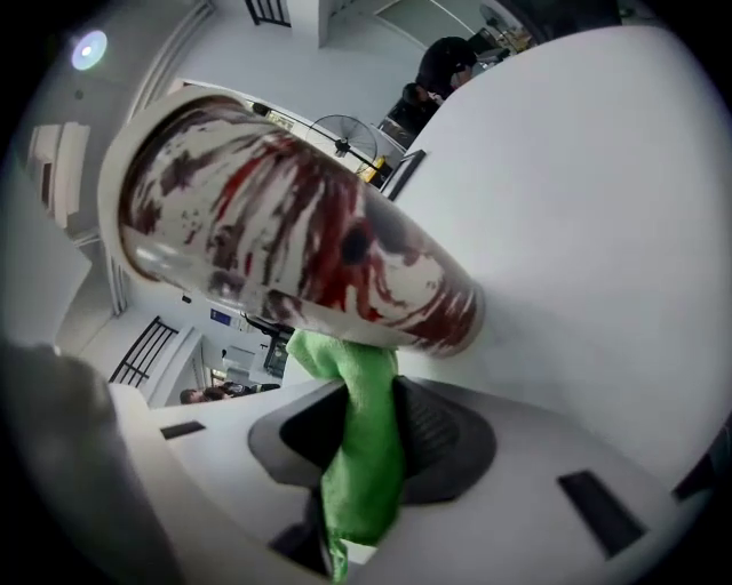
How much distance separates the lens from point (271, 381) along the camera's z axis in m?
3.25

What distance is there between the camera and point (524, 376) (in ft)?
0.23

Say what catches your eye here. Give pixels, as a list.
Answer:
- cloth (355, 434)
- cup (286, 227)

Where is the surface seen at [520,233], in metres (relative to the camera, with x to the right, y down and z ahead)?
(0.111, -0.042, 0.102)

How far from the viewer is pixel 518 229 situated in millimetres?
104

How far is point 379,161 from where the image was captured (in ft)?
6.72

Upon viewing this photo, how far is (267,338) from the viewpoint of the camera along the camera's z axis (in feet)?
10.60

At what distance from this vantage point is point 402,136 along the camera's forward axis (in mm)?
1668

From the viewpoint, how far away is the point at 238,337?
3062mm

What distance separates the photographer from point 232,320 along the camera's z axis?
2868mm
